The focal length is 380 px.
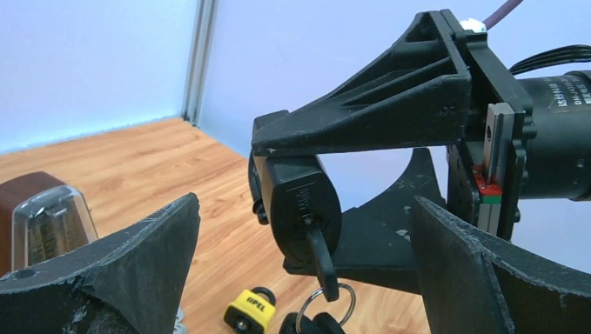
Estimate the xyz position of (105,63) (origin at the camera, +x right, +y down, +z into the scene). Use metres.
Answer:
(-0.329, -0.179, 0.658)

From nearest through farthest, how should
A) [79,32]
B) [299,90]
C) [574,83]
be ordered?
1. [574,83]
2. [79,32]
3. [299,90]

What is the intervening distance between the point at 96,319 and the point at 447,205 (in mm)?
155

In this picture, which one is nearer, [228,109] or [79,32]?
[79,32]

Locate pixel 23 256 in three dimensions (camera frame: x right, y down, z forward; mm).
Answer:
(-157, 51, 221)

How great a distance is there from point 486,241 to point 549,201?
54.8cm

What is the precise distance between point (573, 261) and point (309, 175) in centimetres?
58.9

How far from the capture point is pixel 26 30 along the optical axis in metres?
0.538

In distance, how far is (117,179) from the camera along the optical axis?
582 millimetres

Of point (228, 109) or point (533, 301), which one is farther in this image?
point (228, 109)

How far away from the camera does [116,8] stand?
0.627 m

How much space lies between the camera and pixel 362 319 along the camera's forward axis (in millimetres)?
468

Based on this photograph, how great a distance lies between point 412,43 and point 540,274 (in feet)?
0.400

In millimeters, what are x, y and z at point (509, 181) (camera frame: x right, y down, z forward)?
(78, 5, 134)

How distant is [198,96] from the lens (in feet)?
2.789

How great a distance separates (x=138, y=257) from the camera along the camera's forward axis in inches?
3.73

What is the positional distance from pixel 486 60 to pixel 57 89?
25.71 inches

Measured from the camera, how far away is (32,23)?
1.768 ft

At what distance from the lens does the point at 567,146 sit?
14.4 centimetres

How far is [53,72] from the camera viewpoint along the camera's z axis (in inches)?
23.39

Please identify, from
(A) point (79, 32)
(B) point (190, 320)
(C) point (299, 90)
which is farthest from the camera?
(C) point (299, 90)

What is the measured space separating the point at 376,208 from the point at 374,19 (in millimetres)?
495
